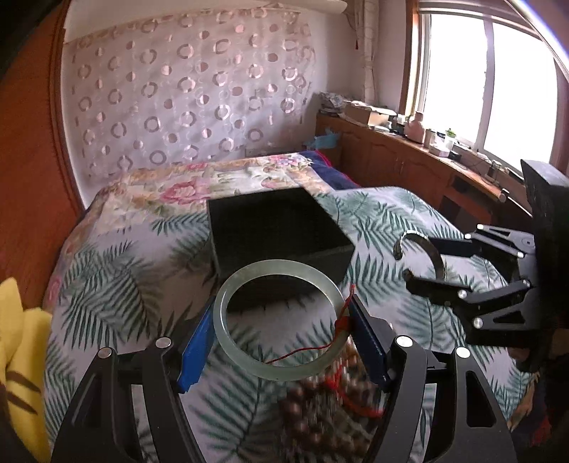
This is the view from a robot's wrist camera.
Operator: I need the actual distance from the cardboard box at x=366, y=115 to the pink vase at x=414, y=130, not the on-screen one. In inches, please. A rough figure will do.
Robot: 16
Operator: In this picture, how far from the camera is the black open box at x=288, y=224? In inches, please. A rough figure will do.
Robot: 12
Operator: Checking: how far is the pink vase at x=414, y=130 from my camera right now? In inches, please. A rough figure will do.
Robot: 51
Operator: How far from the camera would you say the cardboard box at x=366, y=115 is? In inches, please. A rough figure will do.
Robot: 57
